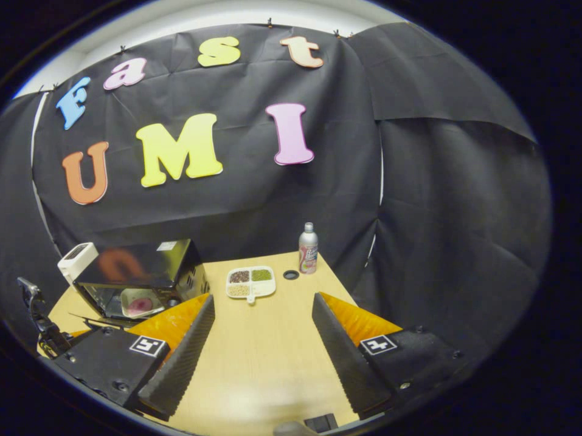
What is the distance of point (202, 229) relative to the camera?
72.6 centimetres

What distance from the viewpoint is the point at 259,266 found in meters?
0.647

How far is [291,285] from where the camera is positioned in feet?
1.876

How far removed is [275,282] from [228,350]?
0.282 meters

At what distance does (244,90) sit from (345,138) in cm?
47.7

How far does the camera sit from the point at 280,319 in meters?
0.439

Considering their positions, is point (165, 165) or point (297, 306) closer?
point (297, 306)

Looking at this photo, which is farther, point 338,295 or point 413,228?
point 413,228

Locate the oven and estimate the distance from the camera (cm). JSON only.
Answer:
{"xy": [137, 280], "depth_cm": 30.0}

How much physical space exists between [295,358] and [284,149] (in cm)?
75.8

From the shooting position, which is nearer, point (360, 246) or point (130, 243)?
point (130, 243)

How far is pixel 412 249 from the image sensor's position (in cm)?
68.9

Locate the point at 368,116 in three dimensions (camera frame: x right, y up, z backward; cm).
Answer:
(38.1, 52.4, -72.9)

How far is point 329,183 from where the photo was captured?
2.626 feet

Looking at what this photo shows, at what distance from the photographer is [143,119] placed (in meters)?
0.512

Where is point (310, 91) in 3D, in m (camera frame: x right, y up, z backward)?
(0.108, 0.601, -0.651)

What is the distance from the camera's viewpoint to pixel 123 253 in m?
0.402

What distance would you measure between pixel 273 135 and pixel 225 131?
183mm
